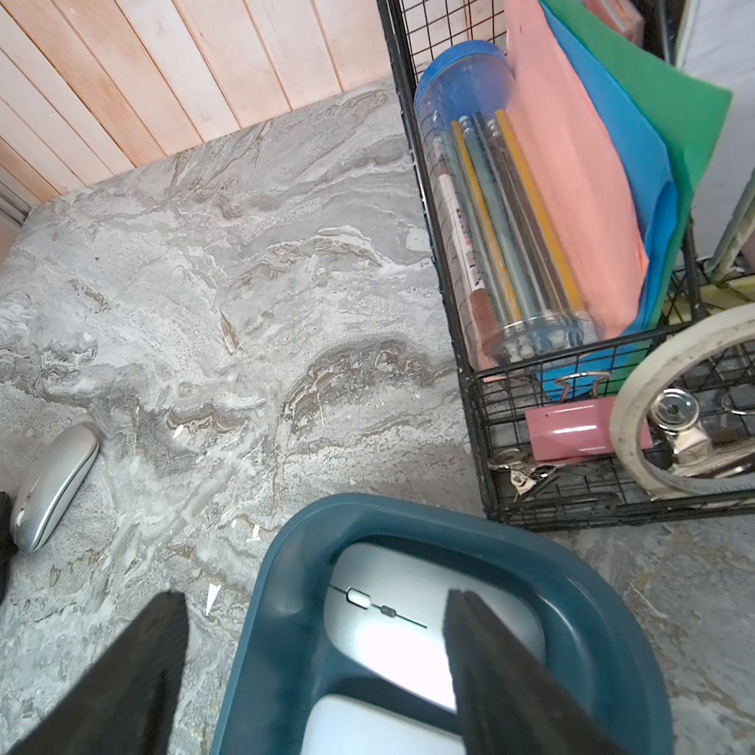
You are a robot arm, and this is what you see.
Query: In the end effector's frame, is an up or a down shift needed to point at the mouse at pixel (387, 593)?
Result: down
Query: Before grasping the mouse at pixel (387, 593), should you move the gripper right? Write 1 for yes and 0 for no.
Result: 1
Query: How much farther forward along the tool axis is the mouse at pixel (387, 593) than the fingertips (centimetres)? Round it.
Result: roughly 9 centimetres
